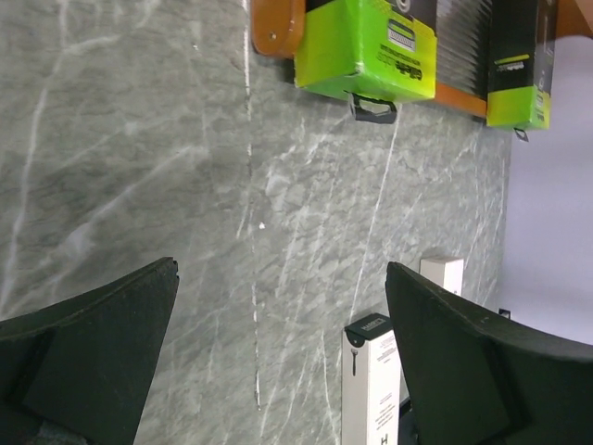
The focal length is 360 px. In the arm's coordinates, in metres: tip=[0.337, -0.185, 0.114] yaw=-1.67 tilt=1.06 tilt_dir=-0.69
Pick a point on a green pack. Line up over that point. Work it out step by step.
Green pack: pixel (367, 48)
Spot straight below the gripper: (168, 243)
Gap right in the picture ≈ 0.083 m
Gap up in the picture ≈ 0.117 m
Picture right, in the arm's axes = (cos(yaw), sin(yaw)) = (cos(-1.67), sin(-1.67)) = (-0.099, -0.995)
Picture up, in the arm's axes = (-sin(yaw), cos(yaw)) = (0.995, -0.099)
Move = gap right × picture right + gap up × picture up = 0.083 × (-0.099, -0.995) + 0.117 × (0.995, -0.099) = (0.108, -0.094) m
Goal = tip + move = (0.337, -0.185) + (0.108, -0.094) = (0.445, -0.279) m
Length of the move = √(0.108² + (-0.094)²) = 0.143 m
Lined up before moving (within 0.02 m)? 0.143 ≥ 0.02, so no
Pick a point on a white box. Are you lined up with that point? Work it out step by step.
White box: pixel (372, 365)
Spot straight below the gripper: (168, 243)
Gap right in the picture ≈ 0.181 m
Gap up in the picture ≈ -0.126 m
Picture right, in the arm's axes = (cos(yaw), sin(yaw)) = (cos(-1.67), sin(-1.67)) = (-0.099, -0.995)
Picture up, in the arm's axes = (-sin(yaw), cos(yaw)) = (0.995, -0.099)
Move = gap right × picture right + gap up × picture up = 0.181 × (-0.099, -0.995) + (-0.126) × (0.995, -0.099) = (-0.143, -0.168) m
Goal = tip + move = (0.337, -0.185) + (-0.143, -0.168) = (0.194, -0.353) m
Length of the move = √((-0.143)² + (-0.168)²) = 0.221 m
Lined up (within 0.02 m)? 0.221 ≥ 0.02, so no
